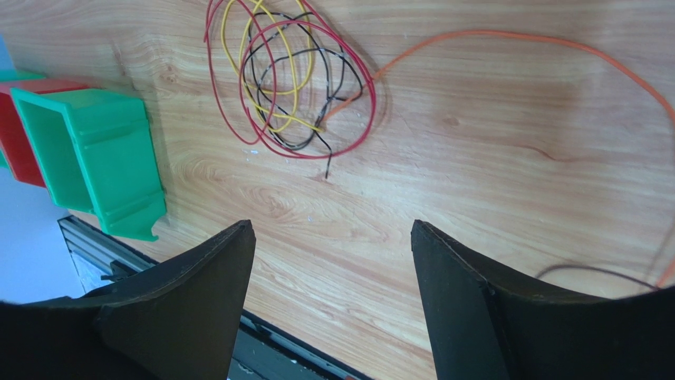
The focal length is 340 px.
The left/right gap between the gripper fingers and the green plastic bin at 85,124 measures twenty-four centimetres left.
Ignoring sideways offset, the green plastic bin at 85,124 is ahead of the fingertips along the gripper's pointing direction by seventeen centimetres.
